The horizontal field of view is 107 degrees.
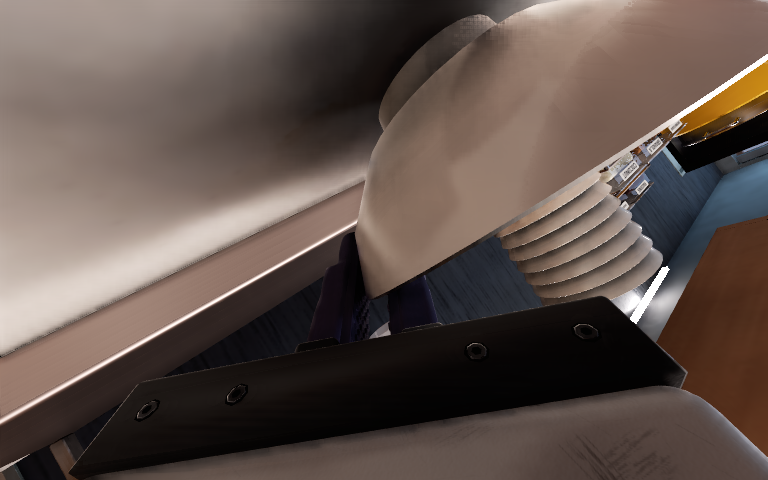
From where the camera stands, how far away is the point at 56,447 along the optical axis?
0.948ft

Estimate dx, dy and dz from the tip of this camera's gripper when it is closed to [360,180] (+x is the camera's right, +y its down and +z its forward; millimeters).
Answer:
(-15, -50, 82)

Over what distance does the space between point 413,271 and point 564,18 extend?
68 mm

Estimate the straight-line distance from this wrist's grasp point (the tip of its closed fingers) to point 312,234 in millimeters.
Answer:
72

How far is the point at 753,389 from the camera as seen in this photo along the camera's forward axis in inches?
24.24

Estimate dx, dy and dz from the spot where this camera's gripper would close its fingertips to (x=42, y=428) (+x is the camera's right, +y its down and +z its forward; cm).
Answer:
(-22.5, 12.4, 4.0)

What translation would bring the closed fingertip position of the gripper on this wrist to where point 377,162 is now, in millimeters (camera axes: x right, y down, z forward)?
(2, -28, -56)

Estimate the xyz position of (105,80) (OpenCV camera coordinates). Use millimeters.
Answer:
(-60, -34, 62)

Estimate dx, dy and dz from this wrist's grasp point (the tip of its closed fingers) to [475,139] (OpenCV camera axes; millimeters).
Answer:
(24, -24, -90)

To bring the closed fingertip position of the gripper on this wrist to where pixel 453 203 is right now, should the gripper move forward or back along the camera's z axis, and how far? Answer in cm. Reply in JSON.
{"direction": "back", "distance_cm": 8.9}

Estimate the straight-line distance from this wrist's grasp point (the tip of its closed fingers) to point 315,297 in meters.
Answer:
1.791

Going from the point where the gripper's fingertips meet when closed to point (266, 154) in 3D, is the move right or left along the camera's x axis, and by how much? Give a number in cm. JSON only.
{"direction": "left", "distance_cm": 4.6}

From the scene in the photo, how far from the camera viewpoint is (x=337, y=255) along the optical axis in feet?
1.060

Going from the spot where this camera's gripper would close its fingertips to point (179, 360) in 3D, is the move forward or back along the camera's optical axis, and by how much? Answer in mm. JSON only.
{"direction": "forward", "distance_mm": 157}

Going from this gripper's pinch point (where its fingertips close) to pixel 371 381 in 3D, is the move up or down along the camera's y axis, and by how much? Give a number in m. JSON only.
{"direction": "down", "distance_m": 0.025}

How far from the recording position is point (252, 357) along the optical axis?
1.636 m

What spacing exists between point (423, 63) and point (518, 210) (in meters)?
0.074

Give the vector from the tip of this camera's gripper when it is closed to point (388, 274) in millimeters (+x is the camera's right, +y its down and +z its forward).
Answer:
(5, 8, -71)

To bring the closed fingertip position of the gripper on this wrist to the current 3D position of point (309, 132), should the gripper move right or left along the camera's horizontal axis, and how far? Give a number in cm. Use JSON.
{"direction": "left", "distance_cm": 2.9}

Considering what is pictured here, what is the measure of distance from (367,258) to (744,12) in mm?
98
